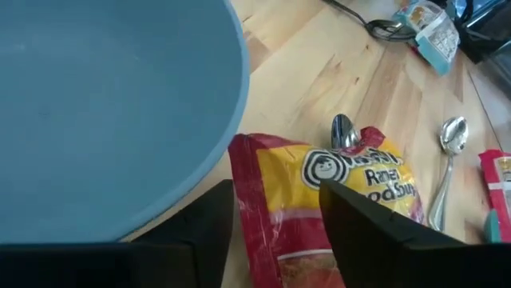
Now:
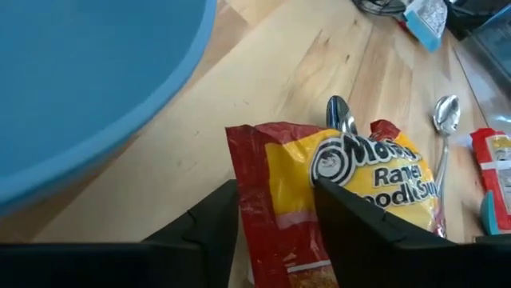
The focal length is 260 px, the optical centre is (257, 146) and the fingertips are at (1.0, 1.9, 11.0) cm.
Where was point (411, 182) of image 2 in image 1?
[390, 183]
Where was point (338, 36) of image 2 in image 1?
[350, 60]
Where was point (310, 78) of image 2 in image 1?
[321, 98]
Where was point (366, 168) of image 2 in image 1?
[356, 169]
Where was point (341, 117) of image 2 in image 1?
[344, 132]
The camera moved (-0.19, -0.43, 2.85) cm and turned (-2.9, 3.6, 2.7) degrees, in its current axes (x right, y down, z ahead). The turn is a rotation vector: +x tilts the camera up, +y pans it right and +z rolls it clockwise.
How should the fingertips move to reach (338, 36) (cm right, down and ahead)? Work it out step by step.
In image 1: (350, 60)
Lens distortion: small
With the camera's turn undone = (350, 60) rotated by (2.9, -3.6, -2.7) degrees = (329, 43)
Parallax in x = 329 − 338 = -9 px, too small to triangulate
Depth by eye ≈ 26.3 cm
Right of the camera ≈ 8.4 cm
Down from the camera ≈ -11.2 cm
From the fingertips = (right, down, depth) − fingertips = (8.4, -11.2, 26.3) − (1.0, 1.9, 11.0) = (7.4, -13.1, 15.3) cm
Between the fingers? no
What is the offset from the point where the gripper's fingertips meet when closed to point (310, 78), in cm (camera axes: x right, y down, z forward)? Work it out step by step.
In image 1: (321, 98)
Lens distortion: small
With the camera's turn undone = (321, 98) rotated by (2.9, -3.6, -2.7) degrees = (302, 82)
Parallax in x = 302 − 310 = -8 px, too small to triangulate
Depth by eye ≈ 20.9 cm
Right of the camera = (x − centre x) × depth ÷ focal length = (310 − 257) × 20.9 ÷ 260 = 4.3 cm
Down from the camera = (y − centre y) × depth ÷ focal length = (78 − 146) × 20.9 ÷ 260 = -5.5 cm
From the fingertips = (right, down, depth) − fingertips = (4.3, -5.5, 20.9) − (1.0, 1.9, 11.0) = (3.3, -7.4, 9.9) cm
Between the fingers? no
